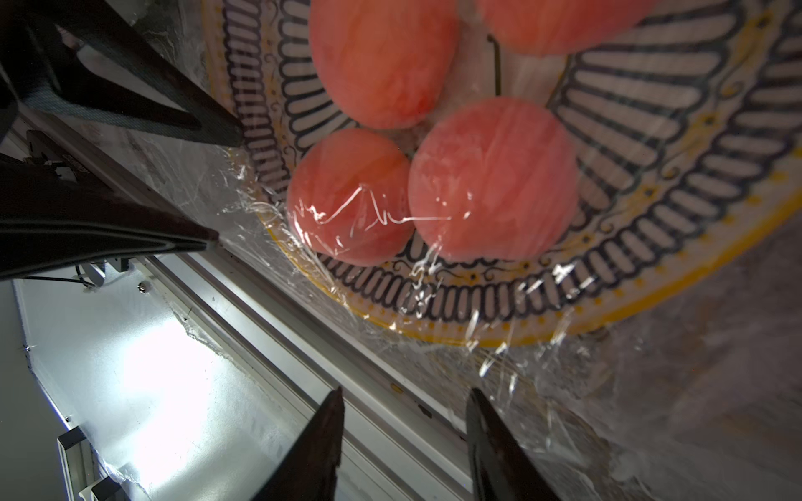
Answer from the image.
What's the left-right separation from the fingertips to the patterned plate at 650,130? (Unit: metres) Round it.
Right: 0.07 metres.
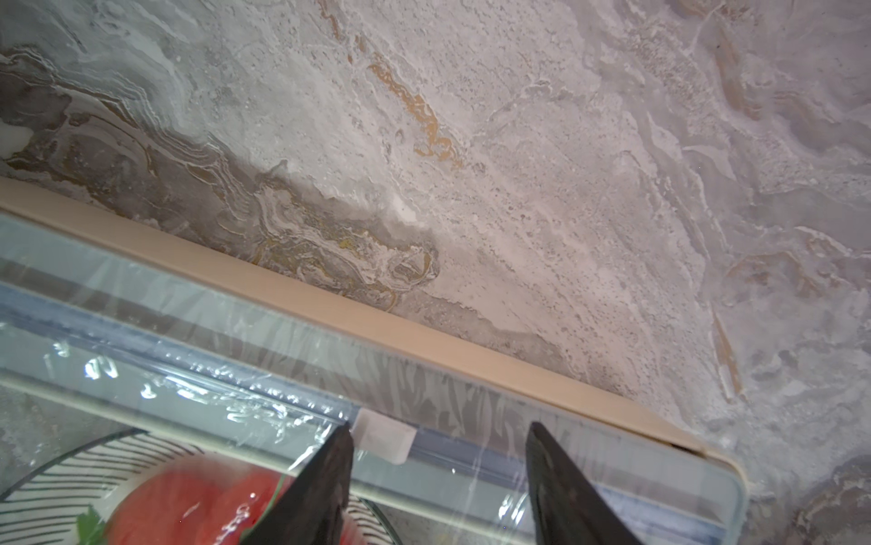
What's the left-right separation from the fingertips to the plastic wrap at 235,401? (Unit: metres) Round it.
Left: 0.07 metres.
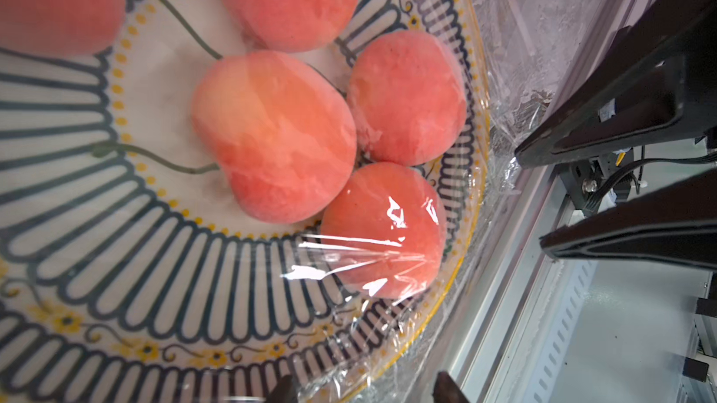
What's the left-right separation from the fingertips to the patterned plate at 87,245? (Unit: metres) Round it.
Left: 0.08 metres.
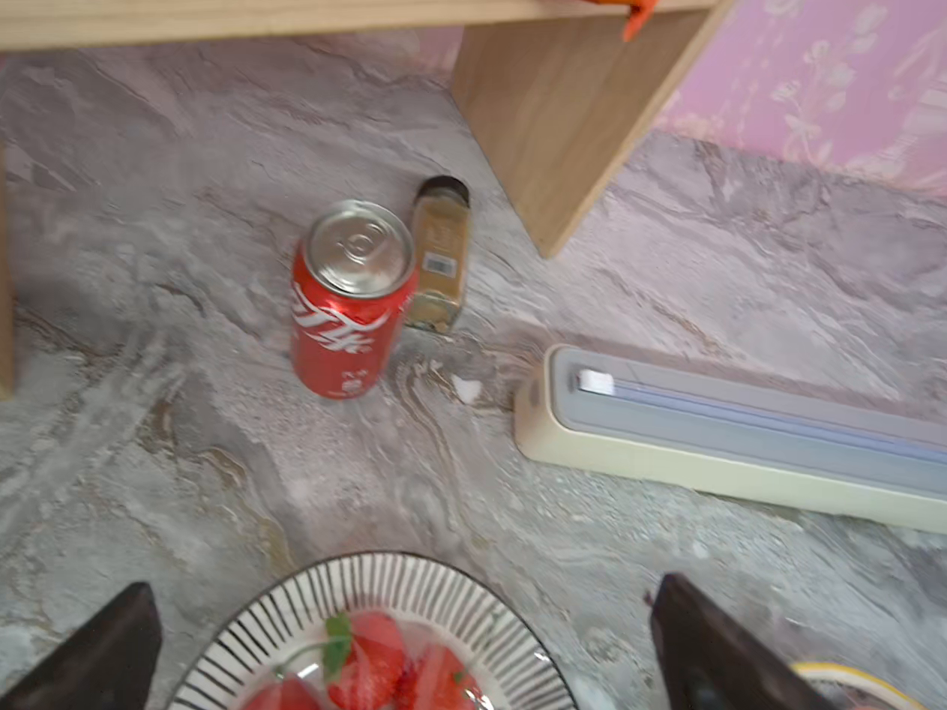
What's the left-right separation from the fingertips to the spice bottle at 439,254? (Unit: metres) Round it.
Right: 0.02 metres.
